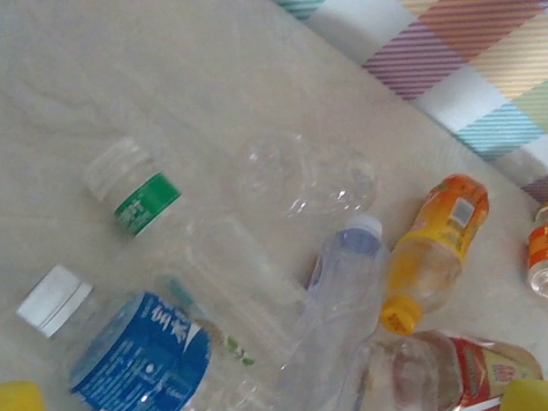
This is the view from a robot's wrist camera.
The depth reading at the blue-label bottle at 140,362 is 0.204 meters.
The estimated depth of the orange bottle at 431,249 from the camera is 0.399 meters.
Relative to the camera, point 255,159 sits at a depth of 0.324 meters.
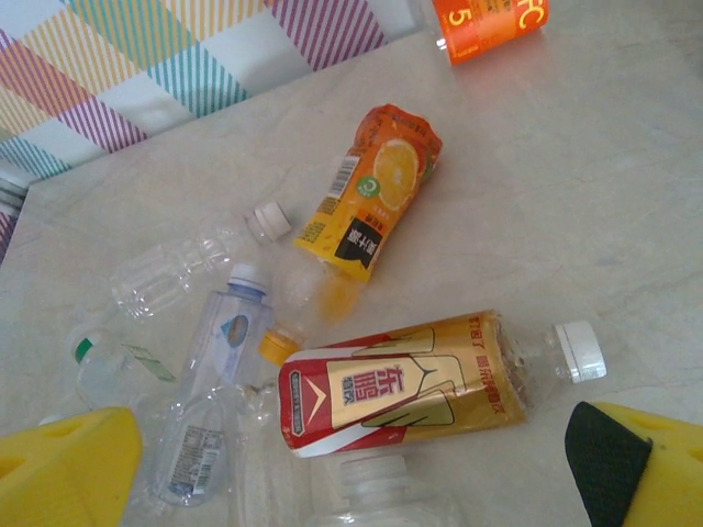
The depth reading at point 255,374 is 0.353 meters.
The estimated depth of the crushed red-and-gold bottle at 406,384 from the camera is 0.231 meters.
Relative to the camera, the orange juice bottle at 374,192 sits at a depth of 0.302 meters.
